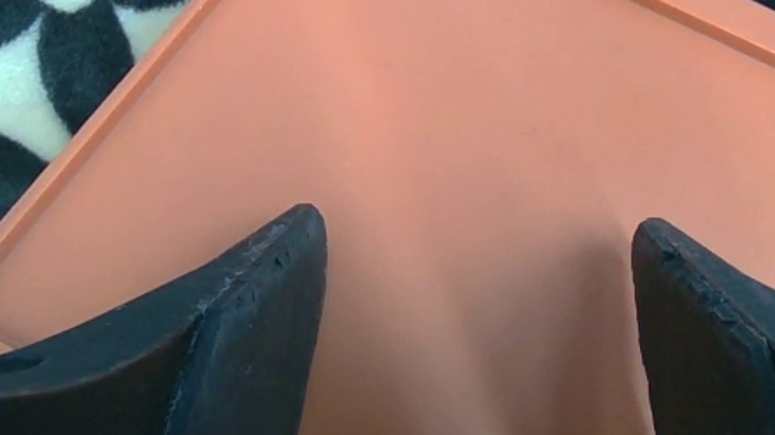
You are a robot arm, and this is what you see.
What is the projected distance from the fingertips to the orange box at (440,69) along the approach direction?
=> 4.3 centimetres
